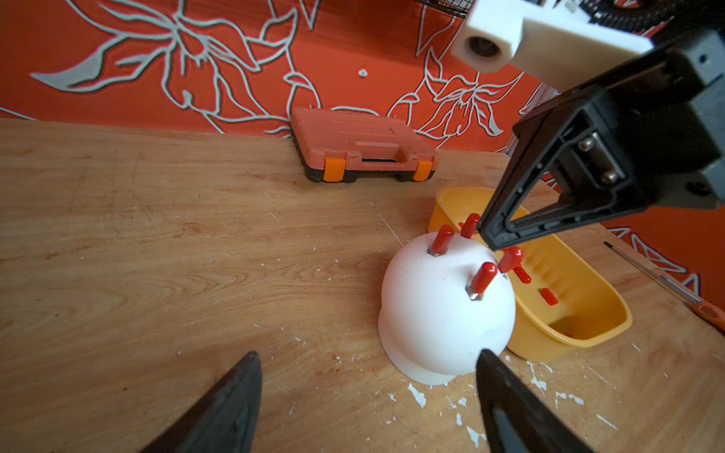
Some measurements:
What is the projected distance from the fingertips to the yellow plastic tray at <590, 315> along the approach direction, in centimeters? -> 17.4
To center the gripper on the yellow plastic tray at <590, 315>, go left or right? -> right
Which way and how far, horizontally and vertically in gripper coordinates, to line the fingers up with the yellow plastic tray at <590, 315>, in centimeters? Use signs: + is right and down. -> (28.5, 16.1)
